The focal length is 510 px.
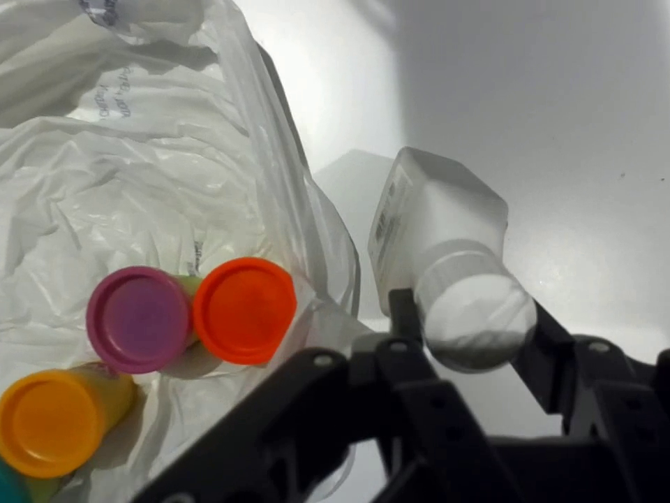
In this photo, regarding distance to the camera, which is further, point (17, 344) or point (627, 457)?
point (17, 344)

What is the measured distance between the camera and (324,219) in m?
0.280

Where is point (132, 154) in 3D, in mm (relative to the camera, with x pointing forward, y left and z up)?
(291, 111, 54)

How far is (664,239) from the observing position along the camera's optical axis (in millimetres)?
278

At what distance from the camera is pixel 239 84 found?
0.263 m

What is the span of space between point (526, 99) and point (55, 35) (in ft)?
0.822

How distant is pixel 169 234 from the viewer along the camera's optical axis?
29.6cm

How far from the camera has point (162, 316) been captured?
249 millimetres

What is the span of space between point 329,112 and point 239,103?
53mm

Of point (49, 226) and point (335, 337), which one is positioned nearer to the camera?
point (335, 337)

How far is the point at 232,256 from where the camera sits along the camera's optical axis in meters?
0.293

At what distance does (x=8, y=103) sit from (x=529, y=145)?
28.6 centimetres

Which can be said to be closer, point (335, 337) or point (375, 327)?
point (335, 337)

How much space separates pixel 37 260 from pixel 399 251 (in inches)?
8.77

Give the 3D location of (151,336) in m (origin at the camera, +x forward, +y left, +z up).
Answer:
(0.250, 0.086, -0.040)

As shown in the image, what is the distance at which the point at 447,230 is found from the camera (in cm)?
16.7

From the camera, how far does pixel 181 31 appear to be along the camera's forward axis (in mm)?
275

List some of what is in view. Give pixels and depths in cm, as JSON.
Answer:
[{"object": "plastic bag", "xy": [89, 202], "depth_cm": 29.7}, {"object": "white bottle", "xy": [447, 215], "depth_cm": 17.0}]
